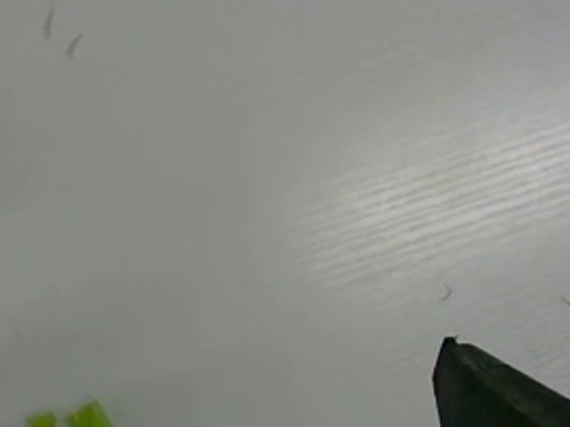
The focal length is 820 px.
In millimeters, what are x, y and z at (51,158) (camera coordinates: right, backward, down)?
(-114, -395, -27)

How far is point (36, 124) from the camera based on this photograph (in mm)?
396

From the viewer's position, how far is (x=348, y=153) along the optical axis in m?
0.404

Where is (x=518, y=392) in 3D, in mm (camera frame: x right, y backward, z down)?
(32, -114, 25)

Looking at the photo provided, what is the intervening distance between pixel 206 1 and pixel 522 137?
16.8 centimetres

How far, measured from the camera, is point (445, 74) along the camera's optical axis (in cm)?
40.9

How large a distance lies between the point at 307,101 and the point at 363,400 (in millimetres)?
147

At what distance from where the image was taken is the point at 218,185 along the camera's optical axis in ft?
1.309

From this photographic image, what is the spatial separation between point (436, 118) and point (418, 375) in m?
0.125

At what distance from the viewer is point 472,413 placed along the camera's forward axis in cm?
12.7

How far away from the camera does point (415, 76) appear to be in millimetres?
408

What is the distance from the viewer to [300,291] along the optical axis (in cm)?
39.7

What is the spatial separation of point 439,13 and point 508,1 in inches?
1.36

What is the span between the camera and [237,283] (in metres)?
0.396

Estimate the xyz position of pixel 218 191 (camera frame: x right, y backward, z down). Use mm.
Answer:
(-32, -399, -10)

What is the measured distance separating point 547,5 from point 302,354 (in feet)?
0.685

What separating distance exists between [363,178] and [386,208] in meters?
0.018

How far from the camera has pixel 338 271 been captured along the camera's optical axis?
399 mm
